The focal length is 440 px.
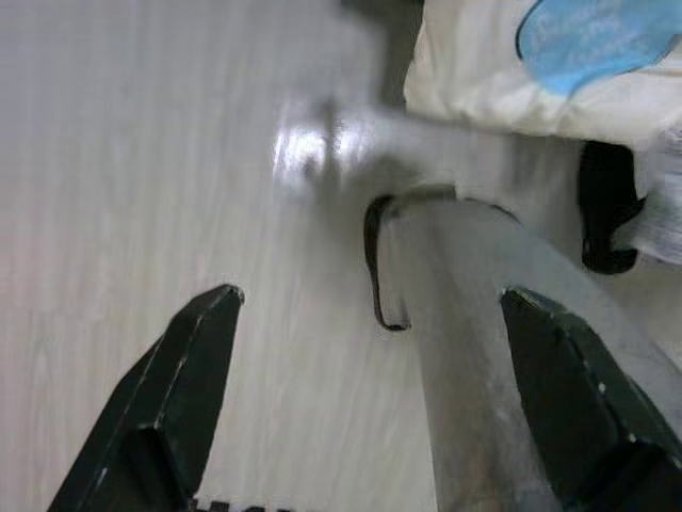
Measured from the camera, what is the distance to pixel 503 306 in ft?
0.367

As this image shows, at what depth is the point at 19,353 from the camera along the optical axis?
60.1cm

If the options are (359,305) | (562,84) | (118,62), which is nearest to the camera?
(562,84)

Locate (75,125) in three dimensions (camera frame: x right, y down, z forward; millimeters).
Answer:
(-328, -159, 526)

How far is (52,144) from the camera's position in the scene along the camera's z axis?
20.79 inches

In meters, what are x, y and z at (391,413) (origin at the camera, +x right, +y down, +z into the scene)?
(0.078, 0.261, 0.717)

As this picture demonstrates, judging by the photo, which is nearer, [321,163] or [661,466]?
[661,466]

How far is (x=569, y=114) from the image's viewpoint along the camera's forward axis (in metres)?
0.279

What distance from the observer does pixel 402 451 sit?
29.31 inches

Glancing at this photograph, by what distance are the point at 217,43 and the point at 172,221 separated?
0.232m

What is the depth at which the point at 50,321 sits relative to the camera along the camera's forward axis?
59.5cm

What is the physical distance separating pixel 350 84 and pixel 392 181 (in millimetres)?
139

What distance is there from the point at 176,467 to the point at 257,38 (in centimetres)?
54.9

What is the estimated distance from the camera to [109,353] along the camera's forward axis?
24.49 inches

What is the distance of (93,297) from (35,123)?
0.758 ft

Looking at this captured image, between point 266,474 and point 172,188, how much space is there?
48.2 centimetres

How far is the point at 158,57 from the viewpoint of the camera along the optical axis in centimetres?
51.7

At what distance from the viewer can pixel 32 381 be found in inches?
24.24

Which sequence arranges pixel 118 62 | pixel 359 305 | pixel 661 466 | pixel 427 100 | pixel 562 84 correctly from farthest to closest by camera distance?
pixel 359 305, pixel 118 62, pixel 427 100, pixel 562 84, pixel 661 466

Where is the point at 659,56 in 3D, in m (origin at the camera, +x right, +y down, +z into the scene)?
(0.170, -0.108, 0.233)

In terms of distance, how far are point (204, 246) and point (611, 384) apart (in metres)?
0.579

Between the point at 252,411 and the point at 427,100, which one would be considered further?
the point at 252,411

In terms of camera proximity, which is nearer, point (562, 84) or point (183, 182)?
point (562, 84)
